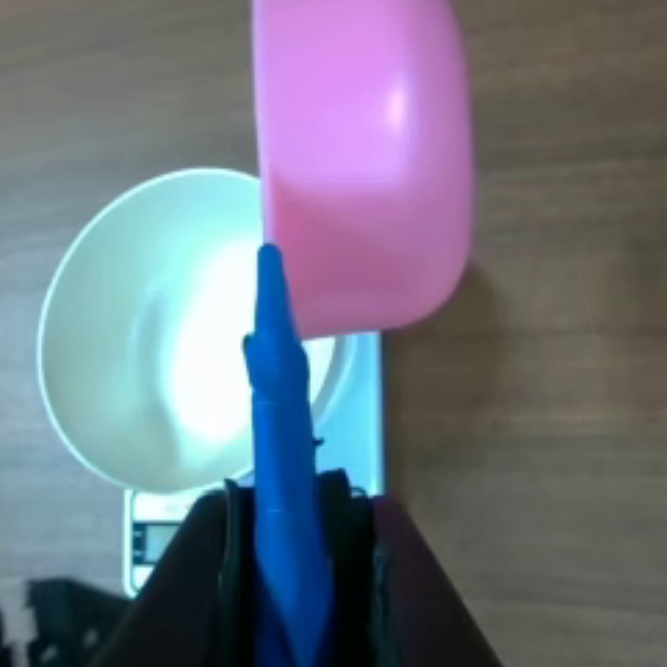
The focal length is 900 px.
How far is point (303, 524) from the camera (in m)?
0.080
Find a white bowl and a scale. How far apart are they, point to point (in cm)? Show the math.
White bowl: at (150, 300), depth ≈ 52.4 cm
Scale: at (352, 430), depth ≈ 48.1 cm
Difference in the image plane ≈ 13.3 cm
Depth difference = 52.4 - 48.1 = 4.3 cm
Total distance = √(difference in the image plane² + depth difference²) = √(13.3² + 4.3²) = 14.0 cm
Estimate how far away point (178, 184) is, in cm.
48.2
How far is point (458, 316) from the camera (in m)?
0.507
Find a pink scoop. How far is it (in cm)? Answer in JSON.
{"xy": [358, 59], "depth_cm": 13.9}
